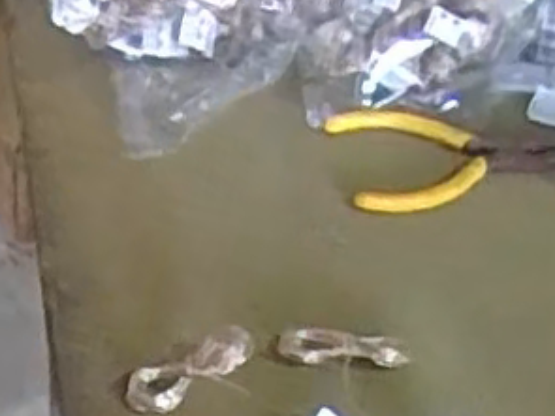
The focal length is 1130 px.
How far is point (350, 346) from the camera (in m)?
0.44
